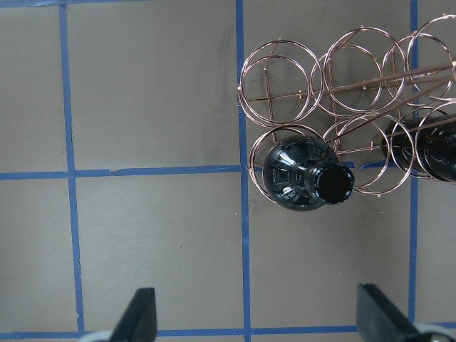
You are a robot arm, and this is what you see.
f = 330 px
Q1. Move the end effector until it points at the bottle at (292, 167) — how far in each direction, sideways and vertical?
1: right: 4.1 centimeters; up: 5.1 centimeters 2: left: 4.1 centimeters; up: 5.1 centimeters 3: right: 4.1 centimeters; down: 5.1 centimeters 4: left: 4.1 centimeters; down: 5.1 centimeters
A1. 1: right: 4.1 centimeters; up: 5.1 centimeters

Q2. how far ahead of the gripper tips is the bottle at (292, 167) along its axis
1: 12.6 centimeters 2: 6.4 centimeters
A2. 1: 12.6 centimeters

